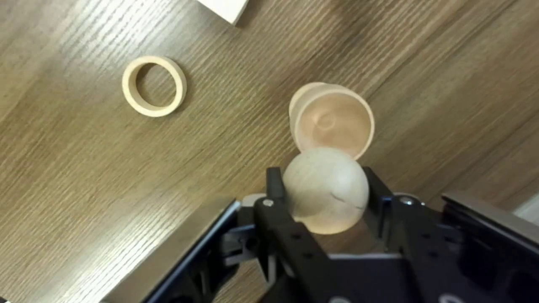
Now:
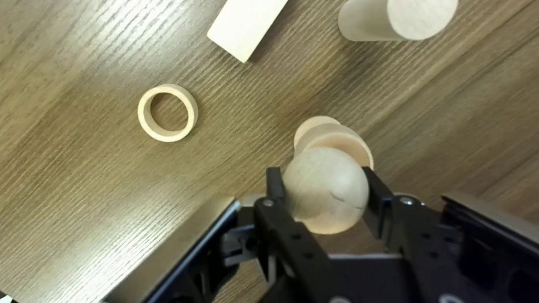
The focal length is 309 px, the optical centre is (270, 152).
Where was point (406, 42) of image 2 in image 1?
out of view
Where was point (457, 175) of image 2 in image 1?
[458, 138]
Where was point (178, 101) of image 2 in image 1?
[166, 72]
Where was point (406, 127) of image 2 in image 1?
[404, 90]
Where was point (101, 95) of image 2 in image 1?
[83, 71]
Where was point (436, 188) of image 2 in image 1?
[438, 153]
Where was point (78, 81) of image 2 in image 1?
[57, 56]
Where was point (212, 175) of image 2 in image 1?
[205, 152]
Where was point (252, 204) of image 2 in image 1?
on the gripper
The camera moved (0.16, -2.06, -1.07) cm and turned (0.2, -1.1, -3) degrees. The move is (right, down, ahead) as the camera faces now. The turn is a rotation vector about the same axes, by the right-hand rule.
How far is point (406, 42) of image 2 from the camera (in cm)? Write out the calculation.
Match in image 1: out of view, so can't triangulate
Estimated depth ≈ 21.9 cm
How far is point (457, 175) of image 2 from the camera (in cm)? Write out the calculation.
Match in image 1: (458, 138)
Lens distortion: small
Corrected for the turn = (458, 138) rotated by (-0.2, 1.1, 3) degrees = (467, 149)
Parallax in y = 149 − 175 = -26 px
Pixels from centre = 149 − 152 = -3 px
Depth = (focal length × move down − pixels from centre × move ahead) / parallax = (309 × (-2.06) − (-3) × (-1.07)) / (-26) = (-636.54 − 3.21) / (-26) = -639.75 / (-26) = 24.6 cm
